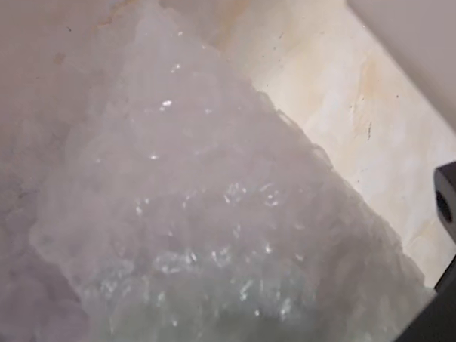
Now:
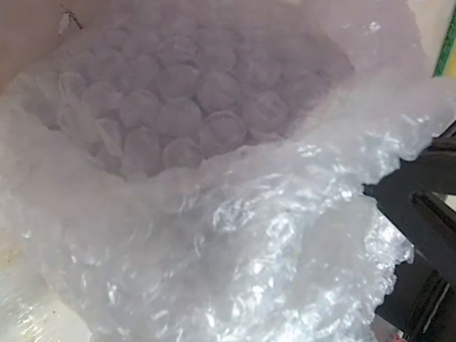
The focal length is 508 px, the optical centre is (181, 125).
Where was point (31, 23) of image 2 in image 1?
out of view
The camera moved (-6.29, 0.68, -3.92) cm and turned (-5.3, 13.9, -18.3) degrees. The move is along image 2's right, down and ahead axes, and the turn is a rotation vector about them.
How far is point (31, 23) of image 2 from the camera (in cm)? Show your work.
Match in image 1: out of view, so can't triangulate
Depth ≈ 15.3 cm
